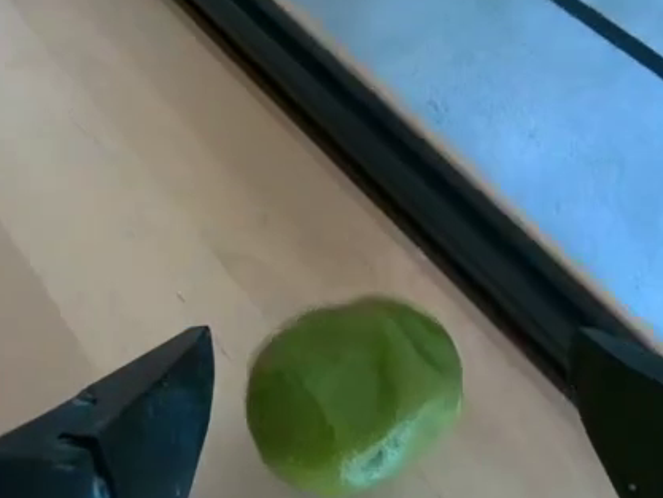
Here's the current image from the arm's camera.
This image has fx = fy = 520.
- What movement along the gripper's own three axes takes its tips to the small green lime? Round it.
- 1 cm left, 1 cm down, 0 cm back
